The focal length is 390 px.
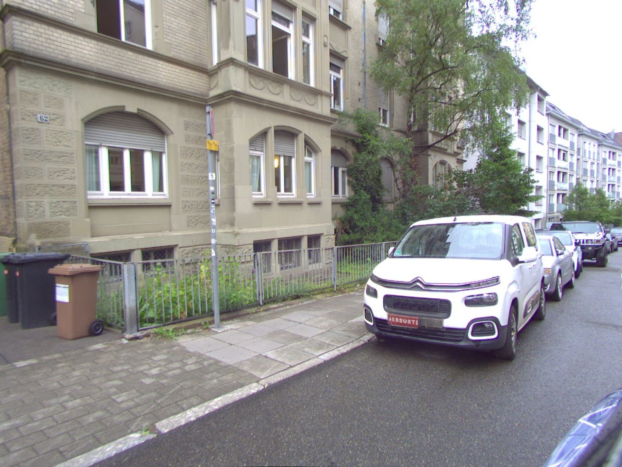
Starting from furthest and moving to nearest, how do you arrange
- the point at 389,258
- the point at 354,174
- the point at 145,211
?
the point at 354,174 → the point at 145,211 → the point at 389,258

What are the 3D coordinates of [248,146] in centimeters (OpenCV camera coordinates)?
(-161, -216, 978)

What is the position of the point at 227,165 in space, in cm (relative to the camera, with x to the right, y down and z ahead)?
(-213, -166, 965)

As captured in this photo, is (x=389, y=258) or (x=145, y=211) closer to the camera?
(x=389, y=258)

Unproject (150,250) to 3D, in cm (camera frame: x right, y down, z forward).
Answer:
(-377, 40, 881)

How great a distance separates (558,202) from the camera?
170ft

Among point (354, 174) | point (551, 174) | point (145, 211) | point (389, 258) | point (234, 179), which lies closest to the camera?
point (389, 258)

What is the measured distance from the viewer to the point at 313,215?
12043 millimetres

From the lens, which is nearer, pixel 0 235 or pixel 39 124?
pixel 39 124

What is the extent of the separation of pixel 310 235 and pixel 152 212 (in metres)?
4.91

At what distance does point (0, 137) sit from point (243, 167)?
5.17 m

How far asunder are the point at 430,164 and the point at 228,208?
1275 centimetres

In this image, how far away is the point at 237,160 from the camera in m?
9.53

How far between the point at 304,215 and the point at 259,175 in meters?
1.91

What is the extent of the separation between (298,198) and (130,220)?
189 inches

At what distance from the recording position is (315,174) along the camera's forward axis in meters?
12.4

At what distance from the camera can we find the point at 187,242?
948 centimetres

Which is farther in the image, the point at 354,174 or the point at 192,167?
the point at 354,174

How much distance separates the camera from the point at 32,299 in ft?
17.3

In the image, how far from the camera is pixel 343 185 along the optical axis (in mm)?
15852

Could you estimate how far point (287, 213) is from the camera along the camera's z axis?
36.4ft

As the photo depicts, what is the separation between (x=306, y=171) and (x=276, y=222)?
2420mm

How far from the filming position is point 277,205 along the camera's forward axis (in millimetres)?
10727
